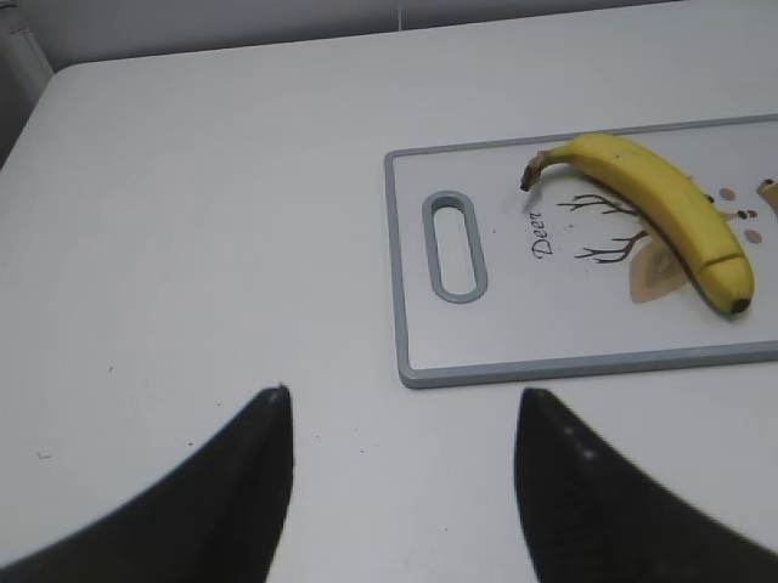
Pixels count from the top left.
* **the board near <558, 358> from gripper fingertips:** 0.28 m
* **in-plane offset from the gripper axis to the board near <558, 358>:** right: 0.10 m, down: 0.11 m
